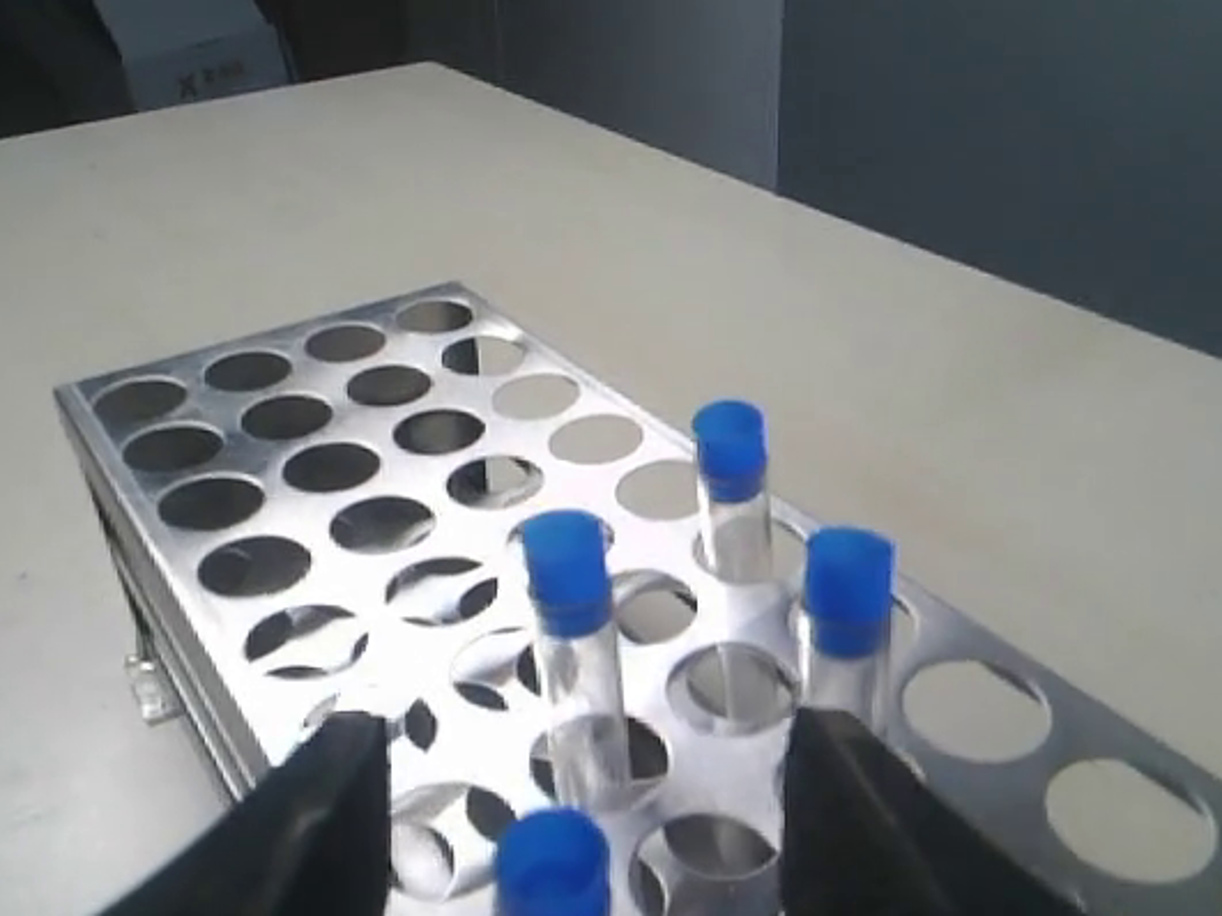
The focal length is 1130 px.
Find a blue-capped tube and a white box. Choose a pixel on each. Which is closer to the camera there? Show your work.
Blue-capped tube: at (564, 544), depth: about 15.6 cm
White box: at (196, 40), depth: about 146.1 cm
Compare the depths: 15.6 < 146.1
Closer: blue-capped tube
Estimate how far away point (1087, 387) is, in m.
0.430
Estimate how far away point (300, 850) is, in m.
0.087
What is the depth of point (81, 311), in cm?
52.0
